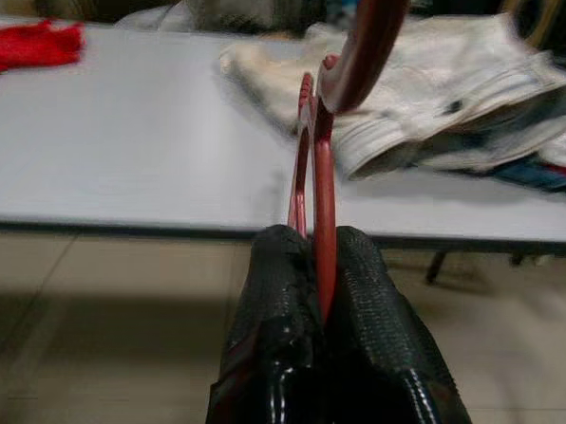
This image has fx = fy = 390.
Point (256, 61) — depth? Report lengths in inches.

20.2 in

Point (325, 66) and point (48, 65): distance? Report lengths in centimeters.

57.3 cm

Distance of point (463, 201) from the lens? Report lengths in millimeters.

308 mm

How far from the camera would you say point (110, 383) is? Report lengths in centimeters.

86.6 cm

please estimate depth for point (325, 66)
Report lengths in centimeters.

7.2 cm

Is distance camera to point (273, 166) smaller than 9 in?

no

